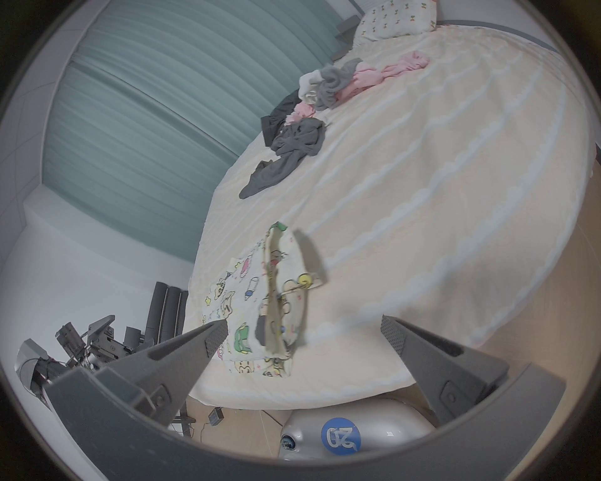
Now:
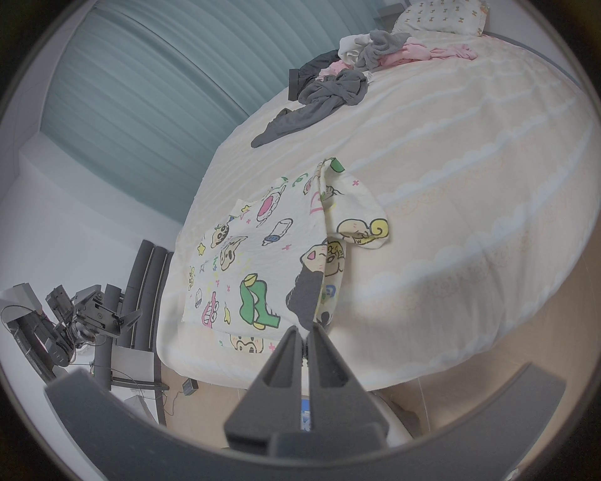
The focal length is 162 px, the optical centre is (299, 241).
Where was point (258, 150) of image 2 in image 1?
[245, 202]
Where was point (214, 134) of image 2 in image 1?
[209, 177]
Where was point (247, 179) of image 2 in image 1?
[238, 233]
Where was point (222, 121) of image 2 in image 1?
[214, 164]
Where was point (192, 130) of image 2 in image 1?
[189, 175]
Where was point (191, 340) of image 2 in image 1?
[211, 372]
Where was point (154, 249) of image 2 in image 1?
[168, 289]
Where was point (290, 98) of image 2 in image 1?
[267, 144]
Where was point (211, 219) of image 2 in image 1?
[214, 269]
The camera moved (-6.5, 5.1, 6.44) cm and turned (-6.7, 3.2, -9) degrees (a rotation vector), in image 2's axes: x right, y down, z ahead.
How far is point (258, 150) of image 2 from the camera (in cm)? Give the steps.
In image 1: (245, 202)
Lens distortion: too large to triangulate
Depth by eye ≈ 45.4 cm
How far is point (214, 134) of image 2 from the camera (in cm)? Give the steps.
In image 1: (209, 177)
Lens distortion: too large to triangulate
Depth by eye ≈ 125.4 cm
